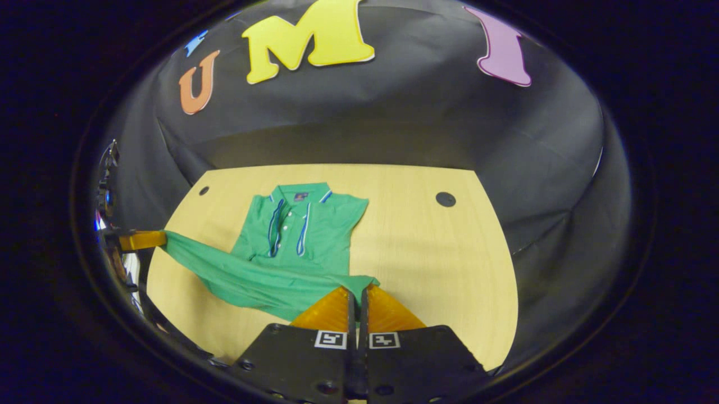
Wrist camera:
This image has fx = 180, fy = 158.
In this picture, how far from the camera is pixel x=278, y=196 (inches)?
18.2 in.
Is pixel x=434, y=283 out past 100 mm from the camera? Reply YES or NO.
YES.
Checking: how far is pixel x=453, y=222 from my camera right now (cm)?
38.0 cm.
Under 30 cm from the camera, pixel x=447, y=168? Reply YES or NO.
NO.
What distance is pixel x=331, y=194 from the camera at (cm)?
46.8 cm.
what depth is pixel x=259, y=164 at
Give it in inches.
22.9 in.
